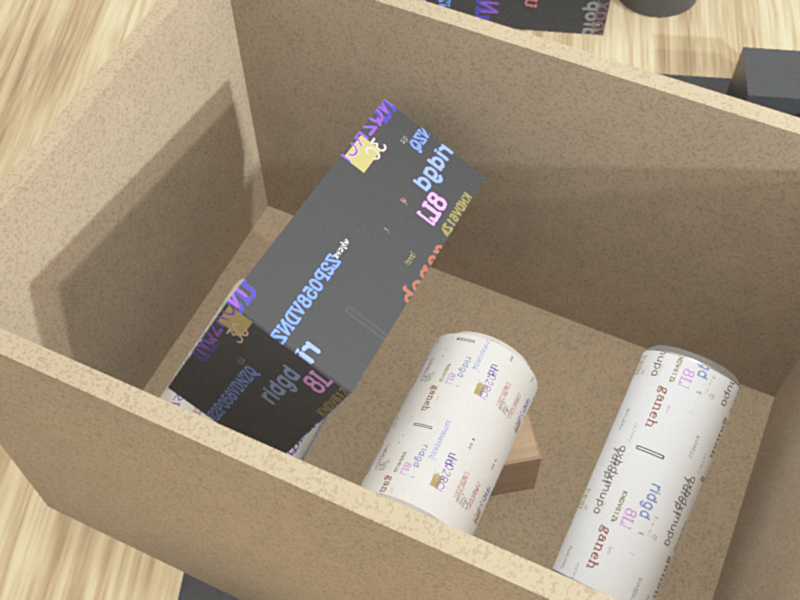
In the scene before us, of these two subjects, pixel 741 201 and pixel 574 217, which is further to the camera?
pixel 574 217

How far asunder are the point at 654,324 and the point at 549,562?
0.528ft

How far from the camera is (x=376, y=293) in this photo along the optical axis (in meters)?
0.487

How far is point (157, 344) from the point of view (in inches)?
25.58

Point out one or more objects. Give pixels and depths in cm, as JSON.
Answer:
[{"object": "can", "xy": [649, 474], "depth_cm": 51.8}]

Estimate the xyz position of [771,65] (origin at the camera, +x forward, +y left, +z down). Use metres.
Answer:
(0.742, -0.265, -0.167)

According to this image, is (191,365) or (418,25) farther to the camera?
(418,25)

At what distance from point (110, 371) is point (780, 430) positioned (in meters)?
0.380

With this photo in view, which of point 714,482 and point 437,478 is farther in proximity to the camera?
point 714,482

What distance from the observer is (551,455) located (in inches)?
24.70

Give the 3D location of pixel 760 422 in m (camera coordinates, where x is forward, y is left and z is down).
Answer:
(0.638, -0.221, 0.075)

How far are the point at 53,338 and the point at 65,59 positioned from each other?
36.2 cm

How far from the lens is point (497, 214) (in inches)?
24.61

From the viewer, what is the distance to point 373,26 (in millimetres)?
545

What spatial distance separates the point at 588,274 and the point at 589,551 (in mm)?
183

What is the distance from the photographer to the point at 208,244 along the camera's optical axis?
26.22 inches

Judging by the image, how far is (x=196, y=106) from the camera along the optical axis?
586 millimetres

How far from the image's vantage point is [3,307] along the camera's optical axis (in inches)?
19.10
